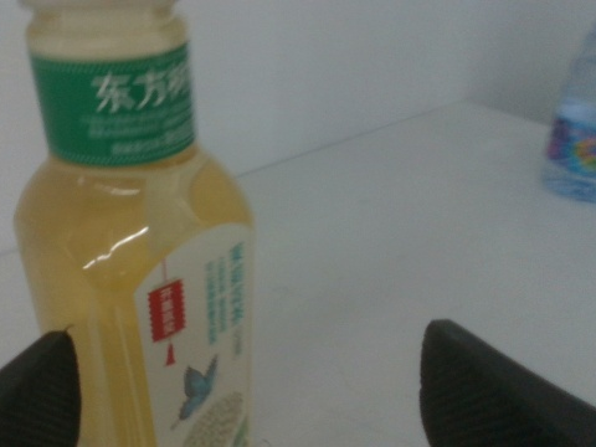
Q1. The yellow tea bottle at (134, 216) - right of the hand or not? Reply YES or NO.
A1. NO

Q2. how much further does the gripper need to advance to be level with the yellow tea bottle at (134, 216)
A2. It's 5.4 centimetres.

